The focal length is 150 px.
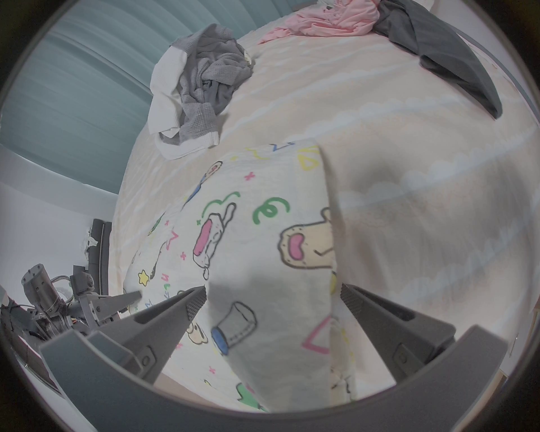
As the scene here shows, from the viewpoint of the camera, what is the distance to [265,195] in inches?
3.28

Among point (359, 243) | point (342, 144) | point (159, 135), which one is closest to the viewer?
point (359, 243)

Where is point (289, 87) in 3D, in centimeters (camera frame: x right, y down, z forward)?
(2.8, -18.2, 16.3)

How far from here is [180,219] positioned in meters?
0.12

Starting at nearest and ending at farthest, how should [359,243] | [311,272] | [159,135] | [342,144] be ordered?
[311,272]
[359,243]
[342,144]
[159,135]

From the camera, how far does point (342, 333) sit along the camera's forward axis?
3.14 inches

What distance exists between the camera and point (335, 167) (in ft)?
0.37

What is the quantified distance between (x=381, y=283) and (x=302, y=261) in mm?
65

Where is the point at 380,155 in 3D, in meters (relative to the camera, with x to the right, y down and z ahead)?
(0.091, -0.049, 0.095)

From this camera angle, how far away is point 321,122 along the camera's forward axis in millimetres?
127

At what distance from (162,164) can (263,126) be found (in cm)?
29.8

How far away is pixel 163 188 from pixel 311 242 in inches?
12.53

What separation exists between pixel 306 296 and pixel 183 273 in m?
0.10

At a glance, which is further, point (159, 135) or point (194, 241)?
point (159, 135)

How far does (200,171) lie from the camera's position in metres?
0.20

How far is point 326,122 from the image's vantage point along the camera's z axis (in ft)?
0.41

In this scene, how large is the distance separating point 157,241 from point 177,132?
0.23m

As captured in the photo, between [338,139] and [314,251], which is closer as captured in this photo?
[314,251]

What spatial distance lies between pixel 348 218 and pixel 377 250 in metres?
0.03

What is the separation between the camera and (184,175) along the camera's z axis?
0.22 meters

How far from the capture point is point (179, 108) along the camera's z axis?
21.8 cm

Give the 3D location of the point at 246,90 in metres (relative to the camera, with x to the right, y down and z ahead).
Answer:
(-0.042, -0.231, 0.213)

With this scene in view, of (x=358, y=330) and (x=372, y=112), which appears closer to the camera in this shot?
(x=358, y=330)
